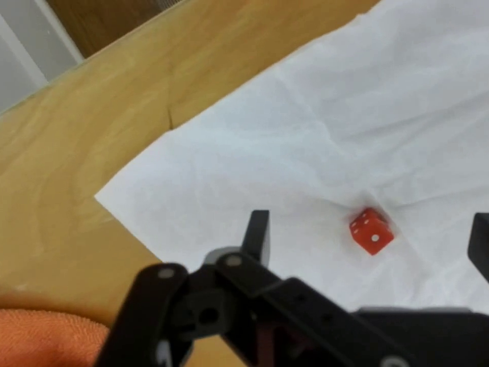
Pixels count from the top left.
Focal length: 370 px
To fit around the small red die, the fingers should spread 18 mm.
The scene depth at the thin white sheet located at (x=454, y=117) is 175 mm.
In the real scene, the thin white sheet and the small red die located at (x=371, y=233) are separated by 67 mm, point to point.
